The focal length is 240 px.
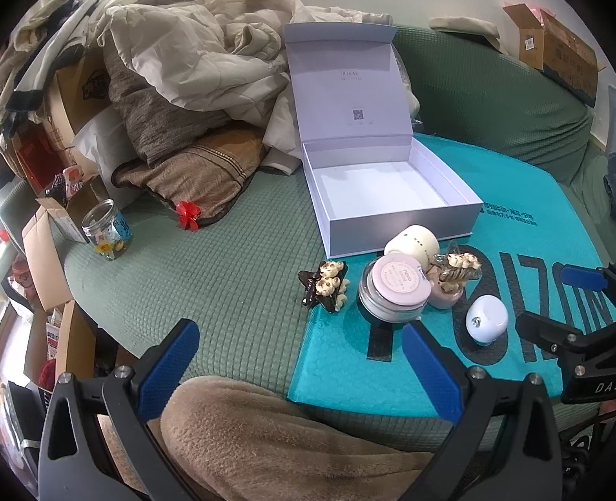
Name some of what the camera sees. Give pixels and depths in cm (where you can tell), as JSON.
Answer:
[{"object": "green quilted sofa cover", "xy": [214, 271], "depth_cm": 28.9}, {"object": "tan fleece blanket", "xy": [270, 439], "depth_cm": 13.7}, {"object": "decorated glass jar", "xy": [108, 229]}, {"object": "red bow", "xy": [188, 214], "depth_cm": 32.9}]

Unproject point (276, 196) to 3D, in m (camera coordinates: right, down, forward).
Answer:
(-0.051, -0.089, 0.385)

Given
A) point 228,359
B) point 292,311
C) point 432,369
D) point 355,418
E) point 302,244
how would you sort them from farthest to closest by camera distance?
point 302,244 → point 292,311 → point 228,359 → point 355,418 → point 432,369

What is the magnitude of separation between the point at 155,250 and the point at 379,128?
433 mm

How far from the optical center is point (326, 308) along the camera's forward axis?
22.2cm

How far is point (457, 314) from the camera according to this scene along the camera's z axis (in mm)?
228

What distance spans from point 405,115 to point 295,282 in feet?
1.23

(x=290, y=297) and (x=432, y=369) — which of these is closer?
(x=432, y=369)

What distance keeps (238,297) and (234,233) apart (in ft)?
0.35

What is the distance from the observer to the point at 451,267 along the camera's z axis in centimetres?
21.2

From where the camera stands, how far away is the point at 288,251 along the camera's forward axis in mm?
306

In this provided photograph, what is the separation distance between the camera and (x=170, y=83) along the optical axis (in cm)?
22.9

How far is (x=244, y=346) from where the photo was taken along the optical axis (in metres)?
0.23

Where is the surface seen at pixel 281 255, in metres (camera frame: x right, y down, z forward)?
(-0.033, 0.006, 0.302)

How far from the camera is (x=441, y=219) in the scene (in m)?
0.26

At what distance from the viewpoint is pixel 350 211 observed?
1.108 ft

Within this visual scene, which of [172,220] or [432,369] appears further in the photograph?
[172,220]

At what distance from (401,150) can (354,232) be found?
0.27 metres
